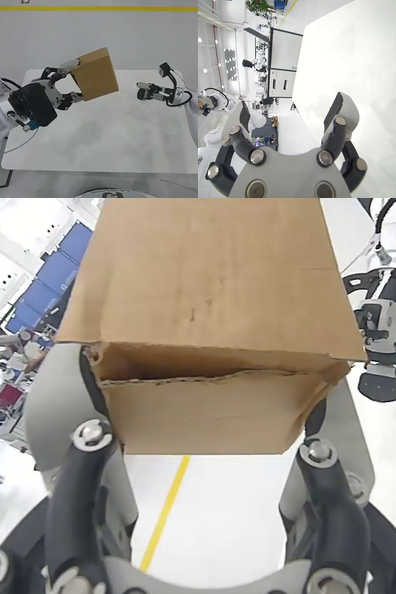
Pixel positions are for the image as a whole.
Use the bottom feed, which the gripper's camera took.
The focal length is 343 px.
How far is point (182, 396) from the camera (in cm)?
10.2
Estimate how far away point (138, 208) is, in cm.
11.6
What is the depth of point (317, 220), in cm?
11.9
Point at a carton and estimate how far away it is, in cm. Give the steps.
Location: (203, 272)
Endpoints: (65, 314), (360, 329)
Size in pixels = √((360 − 65)² + (329 − 314)²) = 295 px
Physical size ≈ 7.9 cm
Distance from the camera = focal length × physical size / size in pixels = 343 × 7.9 / 295 = 9.2 cm
